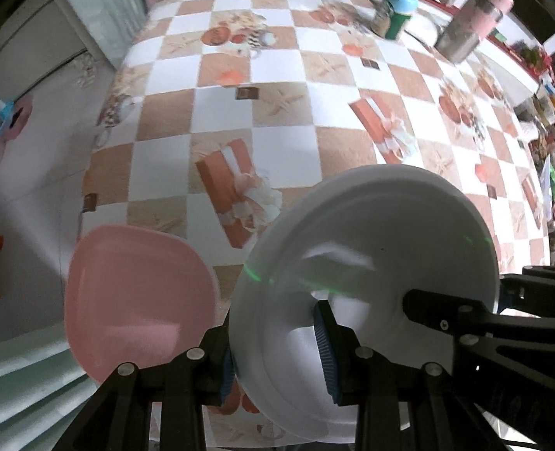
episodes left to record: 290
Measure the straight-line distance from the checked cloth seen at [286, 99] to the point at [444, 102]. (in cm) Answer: 25.3 centimetres.
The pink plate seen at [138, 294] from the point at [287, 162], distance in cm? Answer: 19.0 centimetres.
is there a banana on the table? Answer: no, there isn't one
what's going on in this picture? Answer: a black gripper is at a round, shiny white dish over a table with a brown and white checked cover, with a pink dish and a couple of bottle-like containers also in view.
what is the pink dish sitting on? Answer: the pink dish is on the checked table cover.
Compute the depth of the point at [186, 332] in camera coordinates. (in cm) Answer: 18.7 centimetres.
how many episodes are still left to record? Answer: 290 episodes
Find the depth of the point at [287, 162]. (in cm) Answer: 22.9 centimetres.
